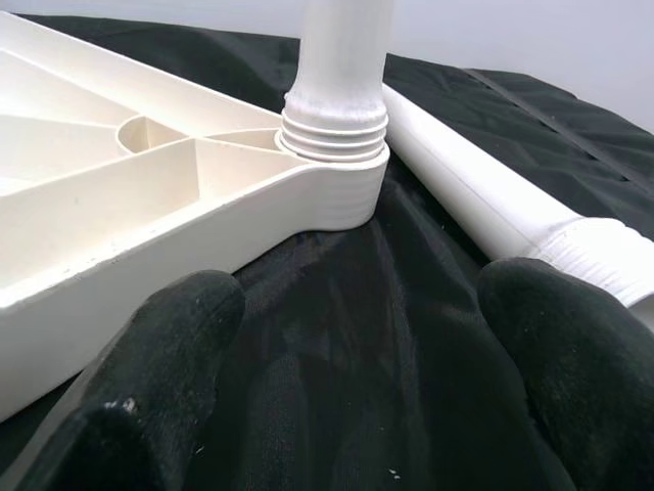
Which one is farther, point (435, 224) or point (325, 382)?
point (435, 224)

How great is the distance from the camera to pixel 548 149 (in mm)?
331

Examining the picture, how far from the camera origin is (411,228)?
0.650 feet

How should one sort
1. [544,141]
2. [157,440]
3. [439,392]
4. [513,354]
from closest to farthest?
[157,440], [513,354], [439,392], [544,141]

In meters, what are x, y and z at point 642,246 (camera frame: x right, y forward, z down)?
(0.096, 0.124, 0.002)

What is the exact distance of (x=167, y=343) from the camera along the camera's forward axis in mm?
66

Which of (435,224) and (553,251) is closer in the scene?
(553,251)

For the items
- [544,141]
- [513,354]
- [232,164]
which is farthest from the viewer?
[544,141]

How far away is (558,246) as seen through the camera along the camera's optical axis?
5.36 inches

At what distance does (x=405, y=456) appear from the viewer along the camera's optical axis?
0.355ft

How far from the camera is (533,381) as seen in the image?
0.262 ft

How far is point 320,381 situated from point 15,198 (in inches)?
4.40

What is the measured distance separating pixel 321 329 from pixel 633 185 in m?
0.270

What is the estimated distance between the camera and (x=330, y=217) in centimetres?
19.0

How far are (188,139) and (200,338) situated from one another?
12.8cm

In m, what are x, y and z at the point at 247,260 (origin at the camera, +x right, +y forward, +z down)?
(-0.031, 0.162, 0.008)

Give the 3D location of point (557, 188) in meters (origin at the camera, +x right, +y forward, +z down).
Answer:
(0.146, 0.260, -0.032)

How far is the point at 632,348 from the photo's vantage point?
0.063 m

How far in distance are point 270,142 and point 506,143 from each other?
22.0 cm

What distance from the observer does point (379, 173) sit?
18.7 centimetres

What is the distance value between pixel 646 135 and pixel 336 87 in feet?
1.276

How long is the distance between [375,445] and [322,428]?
0.049ft

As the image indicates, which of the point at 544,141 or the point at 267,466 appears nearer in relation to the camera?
the point at 267,466
